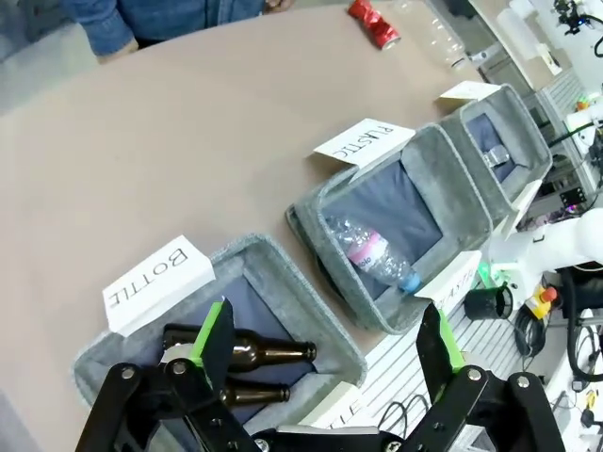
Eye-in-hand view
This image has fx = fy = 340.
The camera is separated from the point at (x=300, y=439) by 7.7 cm.
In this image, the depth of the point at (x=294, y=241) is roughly 49.2 cm.
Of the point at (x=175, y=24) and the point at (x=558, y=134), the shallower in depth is the point at (x=175, y=24).
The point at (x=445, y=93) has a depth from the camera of 64.7 cm.
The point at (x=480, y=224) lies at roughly 53.9 cm from the camera.
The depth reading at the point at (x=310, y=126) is 54.1 cm.
